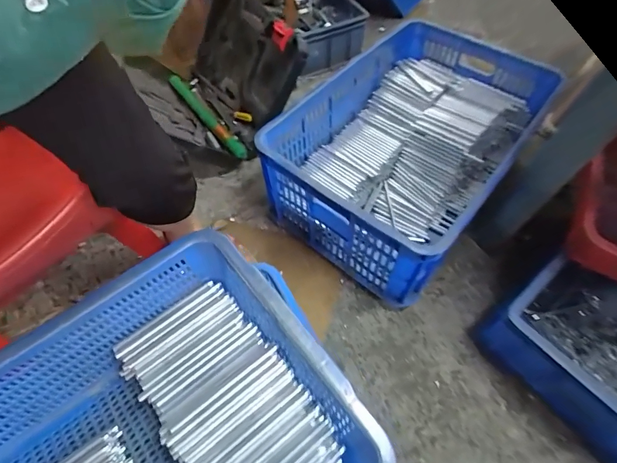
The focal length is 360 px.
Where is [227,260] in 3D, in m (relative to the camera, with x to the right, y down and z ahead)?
(-0.098, 0.035, 0.432)

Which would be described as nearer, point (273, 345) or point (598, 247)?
point (273, 345)

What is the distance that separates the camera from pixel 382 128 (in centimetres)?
93.4

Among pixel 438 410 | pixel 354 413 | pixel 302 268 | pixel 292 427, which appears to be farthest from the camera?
pixel 302 268

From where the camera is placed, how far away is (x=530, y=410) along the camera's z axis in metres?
0.676

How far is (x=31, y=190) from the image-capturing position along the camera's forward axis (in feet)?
1.811

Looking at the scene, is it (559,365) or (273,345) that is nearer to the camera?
(273,345)

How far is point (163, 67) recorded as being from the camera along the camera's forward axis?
1.125 meters

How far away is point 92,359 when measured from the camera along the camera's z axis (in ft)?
1.482

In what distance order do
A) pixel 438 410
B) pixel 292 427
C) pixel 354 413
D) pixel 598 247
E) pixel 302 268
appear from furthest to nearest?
pixel 302 268 > pixel 438 410 > pixel 598 247 > pixel 292 427 > pixel 354 413

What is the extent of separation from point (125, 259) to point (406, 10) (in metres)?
1.403

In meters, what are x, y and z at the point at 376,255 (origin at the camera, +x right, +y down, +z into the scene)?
(0.130, 0.045, 0.683)

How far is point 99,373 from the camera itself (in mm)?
467

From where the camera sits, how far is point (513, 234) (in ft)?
3.003

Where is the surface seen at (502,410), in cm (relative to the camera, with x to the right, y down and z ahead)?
(36.5, 33.6, 67.2)

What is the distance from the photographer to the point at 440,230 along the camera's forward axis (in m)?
0.842

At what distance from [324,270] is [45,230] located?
53.0 centimetres

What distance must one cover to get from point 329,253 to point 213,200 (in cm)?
35.0

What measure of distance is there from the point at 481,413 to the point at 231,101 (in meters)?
1.027

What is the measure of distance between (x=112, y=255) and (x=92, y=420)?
495 mm

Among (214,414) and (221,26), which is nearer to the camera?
(214,414)

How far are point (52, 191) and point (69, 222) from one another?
53 mm

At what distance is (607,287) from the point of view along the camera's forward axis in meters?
0.685
